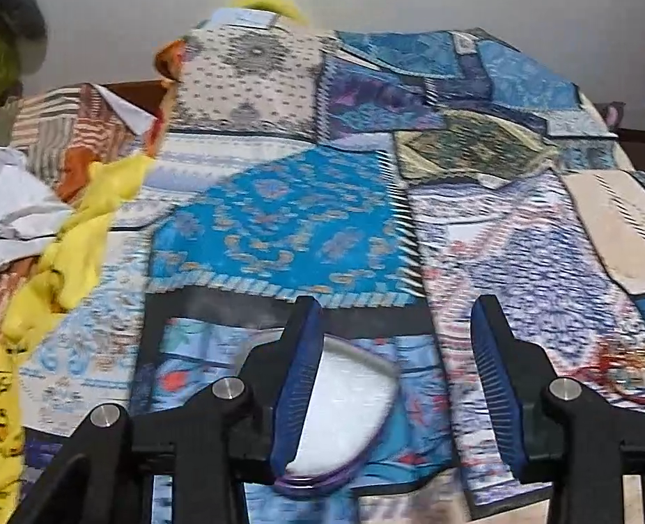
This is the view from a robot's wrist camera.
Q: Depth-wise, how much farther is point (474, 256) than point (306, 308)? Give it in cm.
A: about 23.0 centimeters
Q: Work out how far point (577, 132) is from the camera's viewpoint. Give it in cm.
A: about 60.6 centimeters
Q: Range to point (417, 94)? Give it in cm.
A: about 69.7 centimeters
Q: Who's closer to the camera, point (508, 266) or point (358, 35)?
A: point (508, 266)
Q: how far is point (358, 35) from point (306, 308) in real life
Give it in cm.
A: about 85.0 centimeters
